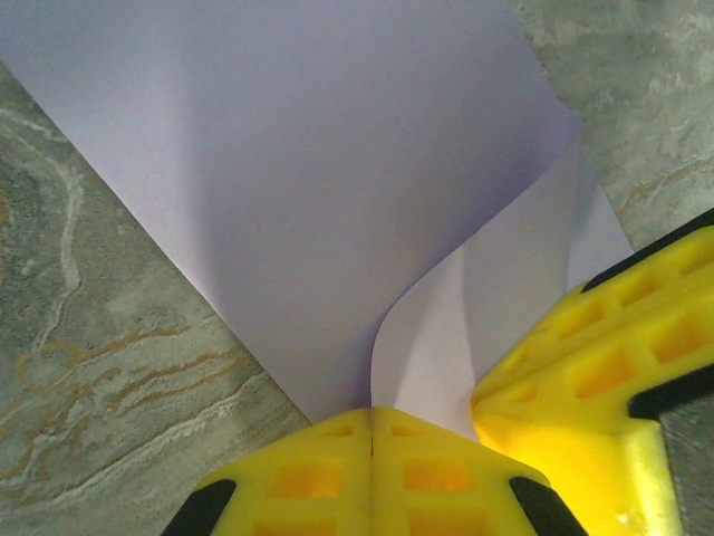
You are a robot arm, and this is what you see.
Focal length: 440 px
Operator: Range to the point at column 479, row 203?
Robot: 105 millimetres
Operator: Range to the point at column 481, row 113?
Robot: 105 millimetres
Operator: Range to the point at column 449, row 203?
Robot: 102 millimetres
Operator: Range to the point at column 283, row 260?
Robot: 87 millimetres
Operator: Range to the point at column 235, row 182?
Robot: 83 millimetres
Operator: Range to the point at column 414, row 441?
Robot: 75 millimetres
